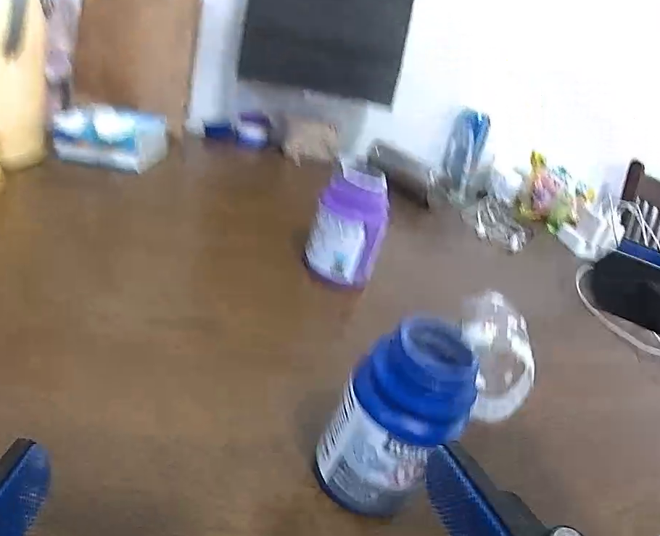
Question: Camera distance of pixel [555, 42]? Roughly is fine. Tell me briefly.
Answer: 82 cm or so.

Question: How far away does pixel [530, 105] sit from the point where this was shot? Roughly is fine. Tell me briefly.
Answer: Somewhere near 89 cm.

Question: Measured from the camera, is pixel [310, 247] farther than pixel [190, 142]?
Answer: no

Question: Using depth, how far is pixel [310, 247] from pixel [555, 42]? Roughly is fine. Tell me briefly.
Answer: About 84 cm, straight-line.

Question: Find the depth of pixel [39, 454]. Roughly is fine. Tell me briefly.
Answer: About 8 cm from the camera.

Question: Find the distance between pixel [519, 471] and the camera. Roughly is fine. Tell me briefly.
Answer: About 27 cm.

Question: Using depth, how far is pixel [190, 142] from pixel [39, 454]? Roughly is fine. Tell me briefly.
Answer: approx 68 cm

Question: I want to know how far pixel [452, 111] is from the camera. Roughly is fine. Tell me briefly.
Answer: Estimated at 87 cm.

